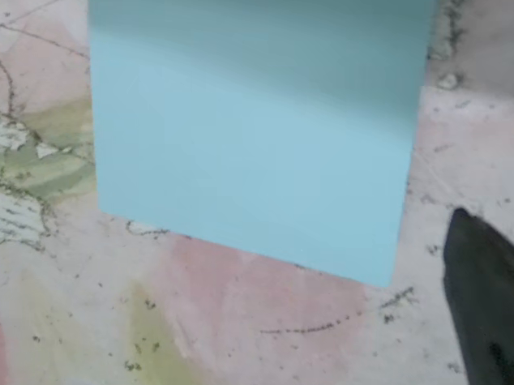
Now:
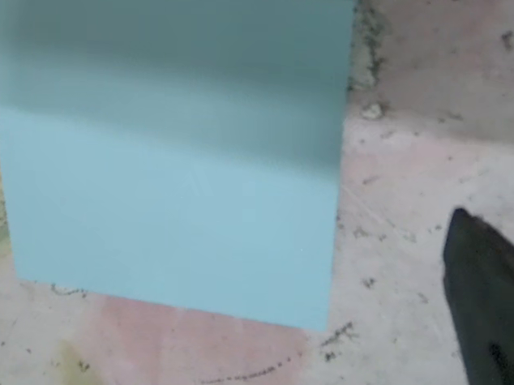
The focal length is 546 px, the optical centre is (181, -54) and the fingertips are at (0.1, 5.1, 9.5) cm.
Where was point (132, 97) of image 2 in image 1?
[218, 50]
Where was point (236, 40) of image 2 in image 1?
[321, 1]
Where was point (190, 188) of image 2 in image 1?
[266, 141]
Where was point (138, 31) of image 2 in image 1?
out of view
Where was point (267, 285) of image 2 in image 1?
[334, 240]
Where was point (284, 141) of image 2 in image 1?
[364, 101]
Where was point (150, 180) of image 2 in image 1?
[229, 130]
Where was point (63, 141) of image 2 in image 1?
[151, 87]
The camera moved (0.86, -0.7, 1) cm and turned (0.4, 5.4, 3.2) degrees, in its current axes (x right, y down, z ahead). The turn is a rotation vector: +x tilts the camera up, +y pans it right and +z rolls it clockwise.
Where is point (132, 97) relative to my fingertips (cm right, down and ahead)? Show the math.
In image 1: (218, 50)
Lens distortion: small
Without the rotation = (218, 50) rotated by (-0.4, -5.4, -3.2) degrees = (172, 53)
Disparity in y = 53 - 97 = -44 px
Pixels from centre = 53 - (-54) = 107 px
Depth = (focal length * move down - pixels from centre * move ahead) / disparity = (546 * (-0.7) - 107 * 1) / (-44) = (-382.2 - 107) / (-44) = -489.2 / (-44) = 11.1 cm
Right of the camera: about -1.0 cm
Down from the camera: about 2.9 cm
From the fingertips = (right, down, depth) - fingertips = (-1.0, 2.9, 11.1) - (0.1, 5.1, 9.5) = (-1.1, -2.2, 1.6) cm
If I closed now, would that point be between the fingertips? no
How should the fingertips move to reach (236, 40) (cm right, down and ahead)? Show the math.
In image 1: (321, 1)
Lens distortion: small
Without the rotation = (321, 1) rotated by (-0.4, -5.4, -3.2) degrees = (270, -3)
Disparity in y = -3 - 40 = -43 px
Pixels from centre = -3 - (-54) = 51 px
Depth = (focal length * move down - pixels from centre * move ahead) / disparity = (546 * (-0.7) - 51 * 1) / (-43) = (-382.2 - 51) / (-43) = -433.2 / (-43) = 10.1 cm
Right of the camera = (x - centre x) * depth / focal length = (236 - 181) * 10.1 / 546 = 1.0 cm
Down from the camera = (y - centre y) * depth / focal length = (40 - (-54)) * 10.1 / 546 = 1.7 cm
From the fingertips = (right, down, depth) - fingertips = (1.0, 1.7, 10.1) - (0.1, 5.1, 9.5) = (0.9, -3.4, 0.6) cm
If I closed now, would that point be between the fingertips? no
